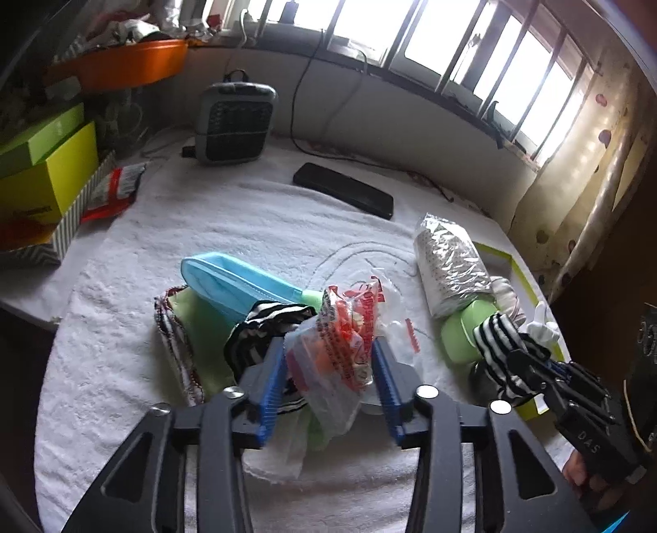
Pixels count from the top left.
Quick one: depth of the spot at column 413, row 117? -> 46.8 cm
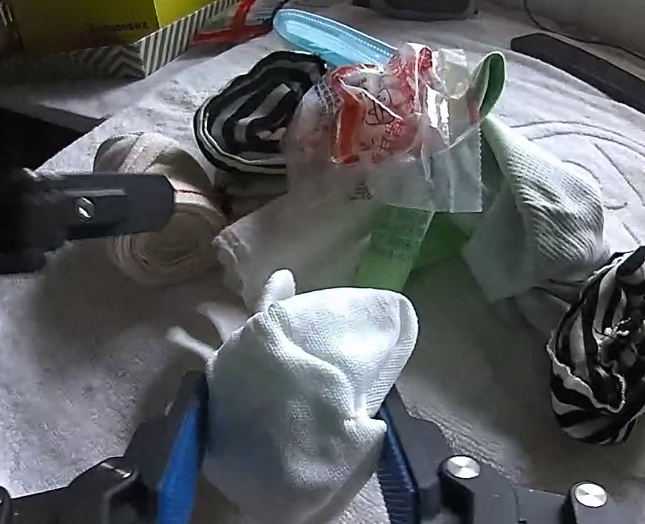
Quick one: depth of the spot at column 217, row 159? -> 16.6 cm
